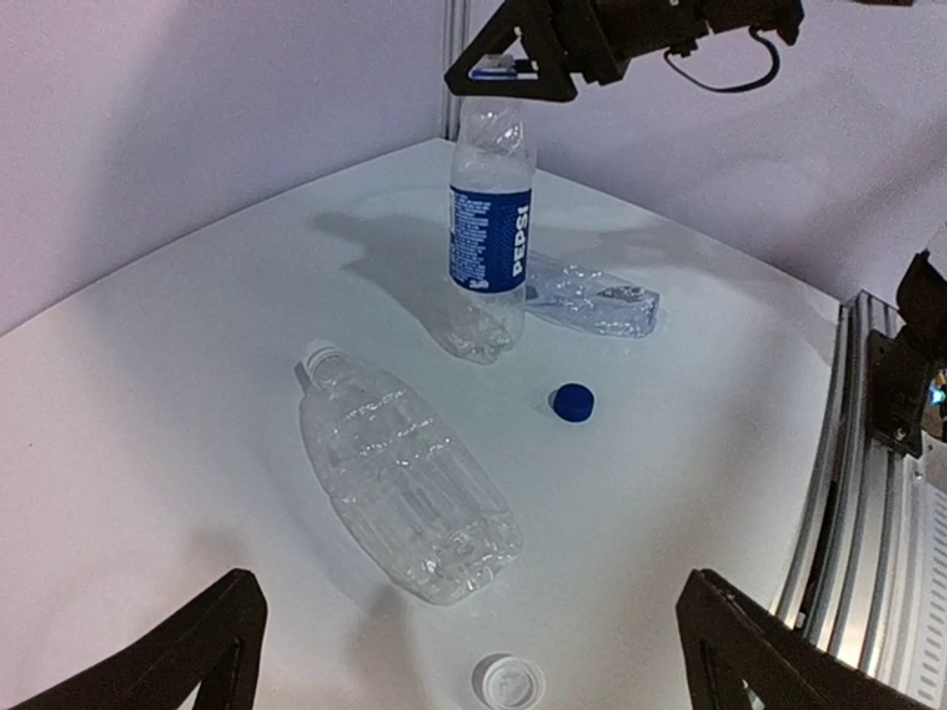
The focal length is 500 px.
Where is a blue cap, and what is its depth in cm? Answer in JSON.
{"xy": [573, 403], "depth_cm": 37.1}
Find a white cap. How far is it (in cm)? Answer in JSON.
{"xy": [508, 681], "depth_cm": 22.5}
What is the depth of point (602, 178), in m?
0.72
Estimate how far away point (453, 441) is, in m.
0.35
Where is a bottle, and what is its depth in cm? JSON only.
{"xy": [409, 491], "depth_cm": 31.3}
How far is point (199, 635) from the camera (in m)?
0.07
